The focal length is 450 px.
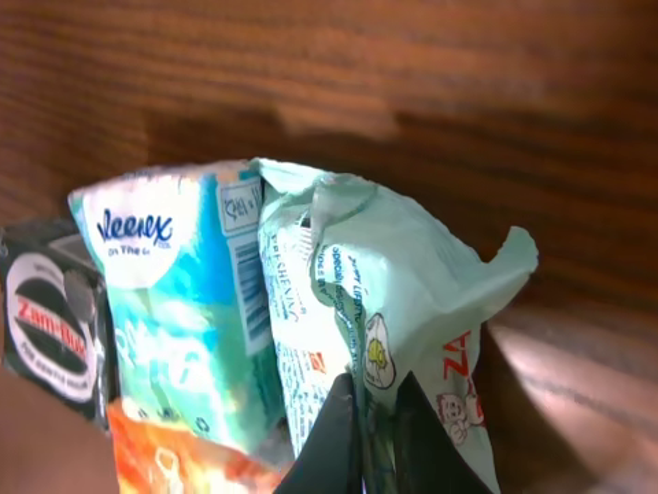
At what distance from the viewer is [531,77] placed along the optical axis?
0.09 metres

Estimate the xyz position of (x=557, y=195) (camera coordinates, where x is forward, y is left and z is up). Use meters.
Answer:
(0.089, -0.048, 0.011)

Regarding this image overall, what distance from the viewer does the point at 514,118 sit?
0.09 m

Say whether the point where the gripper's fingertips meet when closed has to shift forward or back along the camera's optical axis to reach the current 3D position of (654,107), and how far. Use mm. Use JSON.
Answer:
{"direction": "back", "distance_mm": 18}

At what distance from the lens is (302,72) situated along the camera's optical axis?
0.11 m

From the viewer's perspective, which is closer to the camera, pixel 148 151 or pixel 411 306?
pixel 411 306

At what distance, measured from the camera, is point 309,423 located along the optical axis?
10.3cm

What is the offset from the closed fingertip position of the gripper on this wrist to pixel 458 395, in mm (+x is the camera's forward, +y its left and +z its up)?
(3, -21, 1)

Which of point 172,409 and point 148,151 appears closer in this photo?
point 172,409

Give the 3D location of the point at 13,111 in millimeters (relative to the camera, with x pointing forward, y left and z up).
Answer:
(187, 126, 54)

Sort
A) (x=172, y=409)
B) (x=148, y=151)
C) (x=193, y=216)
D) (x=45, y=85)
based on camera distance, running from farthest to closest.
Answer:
(x=45, y=85) > (x=148, y=151) > (x=172, y=409) > (x=193, y=216)

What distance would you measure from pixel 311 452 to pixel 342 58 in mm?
87

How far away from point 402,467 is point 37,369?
16.6 centimetres

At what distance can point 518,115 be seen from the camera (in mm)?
89

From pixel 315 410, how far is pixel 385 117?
0.07 m

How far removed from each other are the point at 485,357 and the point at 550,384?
0.02 metres

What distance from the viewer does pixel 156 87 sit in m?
0.14

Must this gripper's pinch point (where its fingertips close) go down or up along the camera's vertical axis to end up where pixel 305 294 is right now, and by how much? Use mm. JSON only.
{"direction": "up", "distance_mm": 24}

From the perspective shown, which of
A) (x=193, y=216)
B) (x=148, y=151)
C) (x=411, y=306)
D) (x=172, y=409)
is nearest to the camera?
(x=411, y=306)

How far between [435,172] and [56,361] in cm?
15.5

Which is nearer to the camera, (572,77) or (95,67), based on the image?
(572,77)

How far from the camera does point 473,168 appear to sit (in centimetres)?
9.7

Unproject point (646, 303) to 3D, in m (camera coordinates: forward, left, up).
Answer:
(0.085, -0.065, -0.012)

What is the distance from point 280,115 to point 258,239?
3.5cm

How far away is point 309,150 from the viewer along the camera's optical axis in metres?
0.12

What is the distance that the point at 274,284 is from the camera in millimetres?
104

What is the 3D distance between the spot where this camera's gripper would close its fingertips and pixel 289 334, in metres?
0.02
